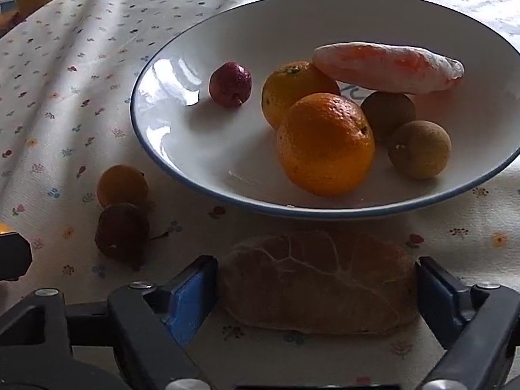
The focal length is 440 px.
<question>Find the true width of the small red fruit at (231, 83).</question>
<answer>Around 2.4 cm across.</answer>
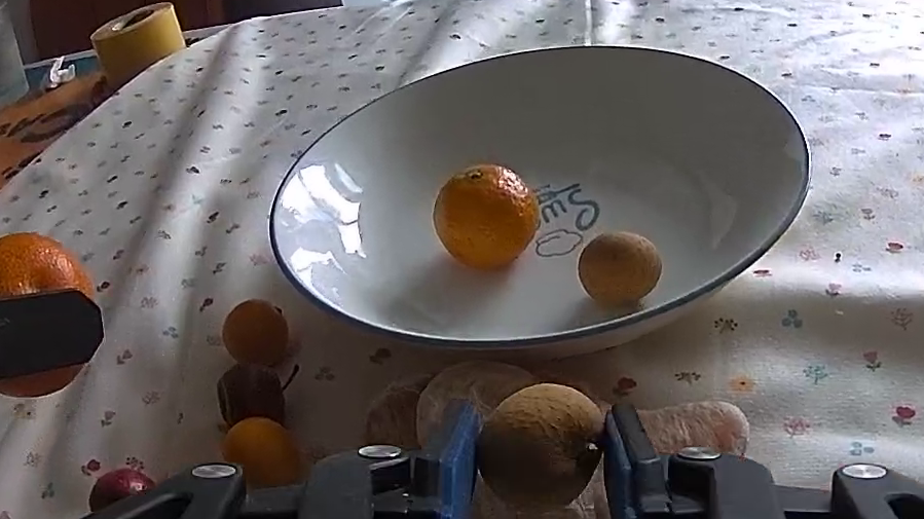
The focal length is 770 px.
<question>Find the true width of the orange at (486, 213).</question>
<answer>Around 3.8 cm across.</answer>
